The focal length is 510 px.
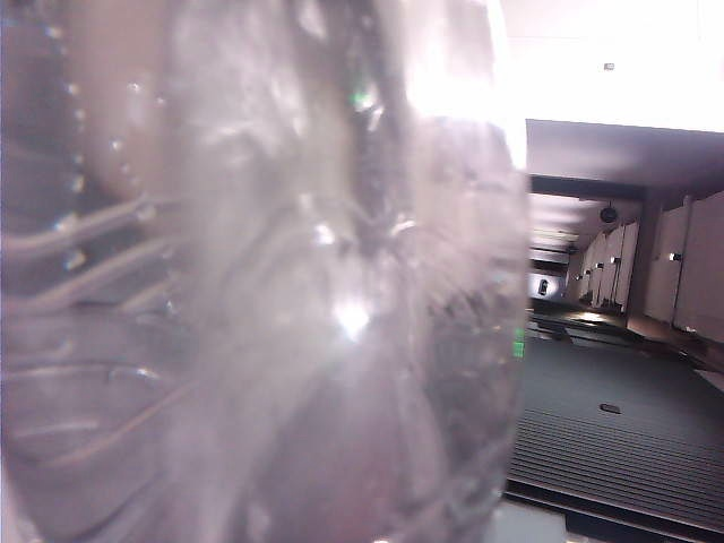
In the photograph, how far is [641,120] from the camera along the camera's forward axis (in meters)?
4.402

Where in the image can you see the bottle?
(260, 283)

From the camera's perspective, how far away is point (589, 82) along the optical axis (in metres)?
4.527

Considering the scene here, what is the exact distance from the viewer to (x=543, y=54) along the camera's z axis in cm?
466.0

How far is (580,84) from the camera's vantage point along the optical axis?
14.919 ft

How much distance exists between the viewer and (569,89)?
4571mm

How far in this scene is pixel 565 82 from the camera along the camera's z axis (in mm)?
4588

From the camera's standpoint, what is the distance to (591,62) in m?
4.535
